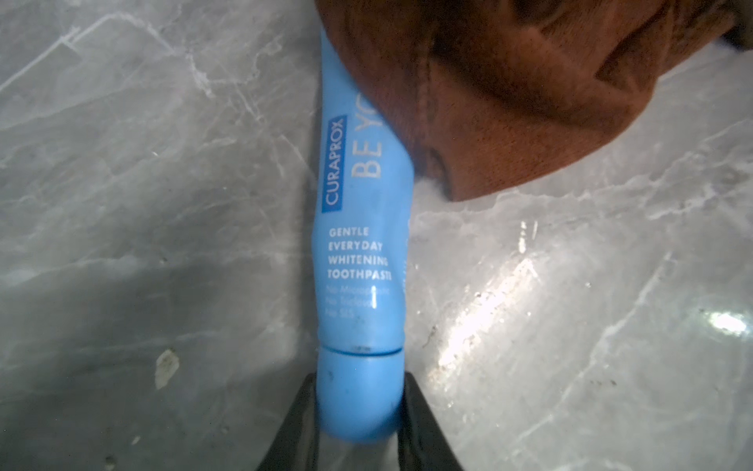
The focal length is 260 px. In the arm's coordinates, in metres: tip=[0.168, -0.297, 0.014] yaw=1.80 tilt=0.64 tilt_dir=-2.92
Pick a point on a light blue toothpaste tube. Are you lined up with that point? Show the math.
Light blue toothpaste tube: pixel (363, 245)
Where the gripper would land if lowered vertically: (366, 385)
Offset right in the image ≈ -0.001 m
Offset up in the image ≈ 0.045 m
Image right, in the arm's axes = (cos(yaw), sin(yaw)) = (cos(1.80), sin(1.80)) = (-0.227, 0.974)
Image up, in the arm's axes = (-sin(yaw), cos(yaw)) = (-0.974, -0.227)
Move = offset right × image right + offset up × image up = -0.001 × (-0.227, 0.974) + 0.045 × (-0.974, -0.227) = (-0.044, -0.011) m
Goal = tip + move = (0.168, -0.297) + (-0.044, -0.011) = (0.124, -0.308) m
Distance to move = √((-0.044)² + (-0.011)²) = 0.045 m
Lined up (within 0.02 m)? 0.045 ≥ 0.02, so no
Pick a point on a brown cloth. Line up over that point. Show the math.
Brown cloth: pixel (529, 81)
Where the gripper would land if lowered vertically: (366, 385)
Offset right in the image ≈ 0.054 m
Offset up in the image ≈ 0.096 m
Image right, in the arm's axes = (cos(yaw), sin(yaw)) = (cos(1.80), sin(1.80)) = (-0.227, 0.974)
Image up, in the arm's axes = (-sin(yaw), cos(yaw)) = (-0.974, -0.227)
Move = offset right × image right + offset up × image up = 0.054 × (-0.227, 0.974) + 0.096 × (-0.974, -0.227) = (-0.106, 0.031) m
Goal = tip + move = (0.168, -0.297) + (-0.106, 0.031) = (0.062, -0.266) m
Distance to move = √((-0.106)² + 0.031²) = 0.110 m
Lined up to begin with (within 0.02 m)? 0.110 ≥ 0.02, so no
